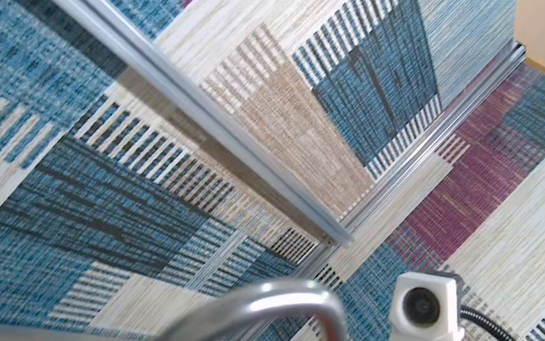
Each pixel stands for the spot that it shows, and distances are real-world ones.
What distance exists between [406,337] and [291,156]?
1.711ft

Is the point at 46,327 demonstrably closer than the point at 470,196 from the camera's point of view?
Yes

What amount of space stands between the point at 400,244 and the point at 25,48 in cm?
68.2

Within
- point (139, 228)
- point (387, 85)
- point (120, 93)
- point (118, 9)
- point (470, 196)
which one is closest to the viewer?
point (118, 9)

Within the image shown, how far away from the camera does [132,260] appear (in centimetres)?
67.5

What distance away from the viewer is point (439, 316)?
7.89 inches

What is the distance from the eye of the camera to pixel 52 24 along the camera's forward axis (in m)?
0.47

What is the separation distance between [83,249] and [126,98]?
221 mm

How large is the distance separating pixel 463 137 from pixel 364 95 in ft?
1.01

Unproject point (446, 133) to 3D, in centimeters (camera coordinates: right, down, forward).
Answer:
(39.8, -8.2, 87.5)

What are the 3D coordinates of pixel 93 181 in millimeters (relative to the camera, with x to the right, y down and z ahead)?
(-222, 20, 575)

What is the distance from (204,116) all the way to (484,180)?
0.59 metres

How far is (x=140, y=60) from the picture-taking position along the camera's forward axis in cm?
46.6

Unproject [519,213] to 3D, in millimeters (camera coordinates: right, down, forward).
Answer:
(495, 77, 720)

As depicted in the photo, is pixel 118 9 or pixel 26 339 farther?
pixel 26 339

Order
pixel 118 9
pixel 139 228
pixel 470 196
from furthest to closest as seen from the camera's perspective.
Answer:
1. pixel 470 196
2. pixel 139 228
3. pixel 118 9

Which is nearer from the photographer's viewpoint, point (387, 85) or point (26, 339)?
point (26, 339)

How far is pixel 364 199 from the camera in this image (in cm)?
89.9

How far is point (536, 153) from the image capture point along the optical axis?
2.465 feet

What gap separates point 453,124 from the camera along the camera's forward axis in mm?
871

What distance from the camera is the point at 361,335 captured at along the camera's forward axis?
0.80m

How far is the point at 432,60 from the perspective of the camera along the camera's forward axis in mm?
748

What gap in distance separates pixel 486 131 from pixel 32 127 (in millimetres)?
797
